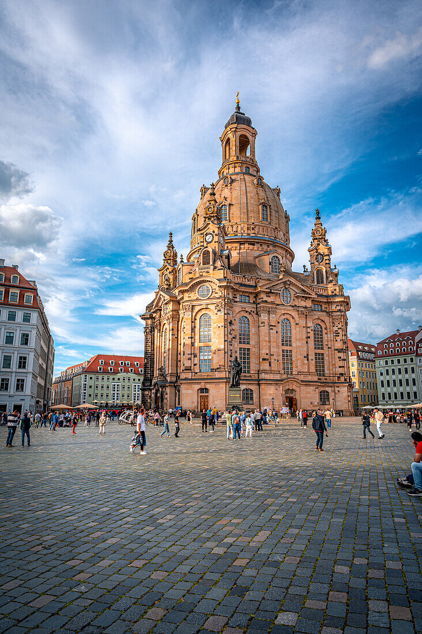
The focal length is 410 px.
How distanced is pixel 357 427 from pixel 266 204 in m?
45.2

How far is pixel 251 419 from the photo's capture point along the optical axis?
94.3ft

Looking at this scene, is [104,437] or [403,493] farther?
[104,437]

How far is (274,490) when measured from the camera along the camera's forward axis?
9.88 meters

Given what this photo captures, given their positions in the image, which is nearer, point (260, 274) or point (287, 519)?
point (287, 519)

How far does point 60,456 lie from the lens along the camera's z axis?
669 inches

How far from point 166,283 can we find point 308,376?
29.8 m

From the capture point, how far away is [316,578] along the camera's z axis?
508 cm

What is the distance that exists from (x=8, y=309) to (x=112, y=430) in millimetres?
27780

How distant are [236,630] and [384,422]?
56.8 meters

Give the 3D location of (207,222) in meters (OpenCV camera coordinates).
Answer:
(-0.50, -14.97, 64.12)

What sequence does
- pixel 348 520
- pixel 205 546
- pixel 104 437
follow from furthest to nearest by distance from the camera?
pixel 104 437 → pixel 348 520 → pixel 205 546

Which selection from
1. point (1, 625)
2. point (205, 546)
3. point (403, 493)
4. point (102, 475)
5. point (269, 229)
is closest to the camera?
point (1, 625)

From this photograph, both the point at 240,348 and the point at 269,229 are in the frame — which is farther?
the point at 269,229

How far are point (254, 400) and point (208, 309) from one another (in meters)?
14.8

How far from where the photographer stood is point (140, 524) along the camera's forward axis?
288 inches

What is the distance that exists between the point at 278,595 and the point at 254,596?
0.28 metres

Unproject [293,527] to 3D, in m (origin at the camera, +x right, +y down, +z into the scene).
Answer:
(1.44, 3.68, 7.11)

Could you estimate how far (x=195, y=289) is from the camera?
59594 millimetres

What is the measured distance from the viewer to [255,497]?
30.3 feet

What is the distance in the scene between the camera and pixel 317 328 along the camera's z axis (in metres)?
67.9

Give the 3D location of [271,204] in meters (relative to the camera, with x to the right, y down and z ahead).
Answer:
(11.04, -20.36, 73.75)

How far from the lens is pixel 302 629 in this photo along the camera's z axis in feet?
13.0
